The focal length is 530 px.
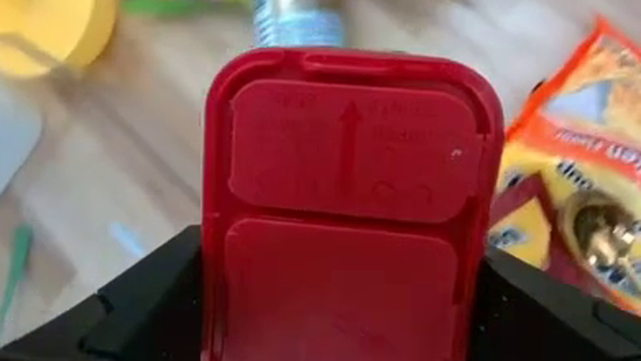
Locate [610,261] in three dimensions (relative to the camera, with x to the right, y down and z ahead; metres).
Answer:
(0.156, 0.044, 0.301)

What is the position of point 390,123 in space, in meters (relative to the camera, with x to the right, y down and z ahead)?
(0.011, -0.009, 0.084)

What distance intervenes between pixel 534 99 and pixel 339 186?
272 mm

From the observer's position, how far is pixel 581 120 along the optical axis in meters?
0.314

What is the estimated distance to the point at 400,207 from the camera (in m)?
0.087

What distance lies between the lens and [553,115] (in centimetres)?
31.9

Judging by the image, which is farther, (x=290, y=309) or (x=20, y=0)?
(x=20, y=0)

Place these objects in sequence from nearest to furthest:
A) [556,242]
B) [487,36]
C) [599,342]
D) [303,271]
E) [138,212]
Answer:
[599,342] < [303,271] < [556,242] < [487,36] < [138,212]

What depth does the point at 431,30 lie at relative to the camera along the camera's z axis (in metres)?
0.357

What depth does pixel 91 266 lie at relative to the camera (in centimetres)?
42.4

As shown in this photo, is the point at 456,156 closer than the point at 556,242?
Yes

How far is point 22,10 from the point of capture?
0.416m

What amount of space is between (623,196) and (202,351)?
0.277 metres

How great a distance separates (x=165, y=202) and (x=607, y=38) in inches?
12.45

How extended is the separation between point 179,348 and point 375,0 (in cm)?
32.8

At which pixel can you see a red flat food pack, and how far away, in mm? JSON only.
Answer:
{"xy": [345, 233], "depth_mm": 88}

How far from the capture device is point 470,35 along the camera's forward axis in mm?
351

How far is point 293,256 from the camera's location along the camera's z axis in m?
0.090
